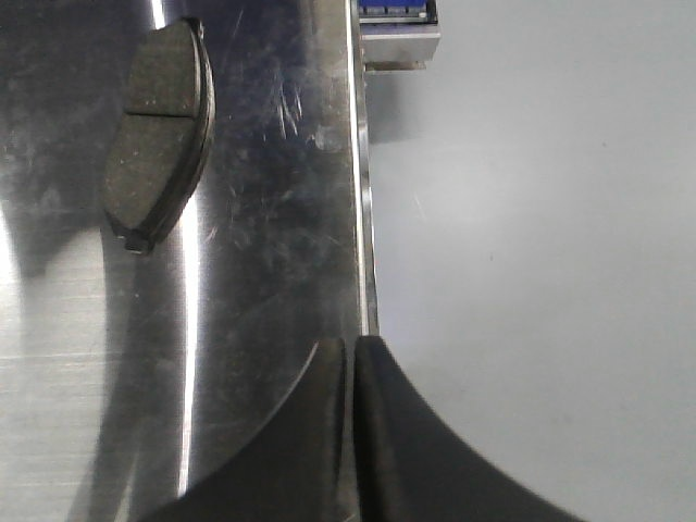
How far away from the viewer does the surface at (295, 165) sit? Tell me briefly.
About 241 mm.
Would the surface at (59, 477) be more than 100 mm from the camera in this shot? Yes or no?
Yes
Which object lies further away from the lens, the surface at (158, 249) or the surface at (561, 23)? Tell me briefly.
The surface at (561, 23), I'd say.
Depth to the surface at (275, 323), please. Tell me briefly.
It's 225 mm away.
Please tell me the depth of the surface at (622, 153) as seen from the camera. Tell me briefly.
The surface at (622, 153) sits about 1027 mm away.
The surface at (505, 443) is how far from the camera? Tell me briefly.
About 892 mm from the camera.
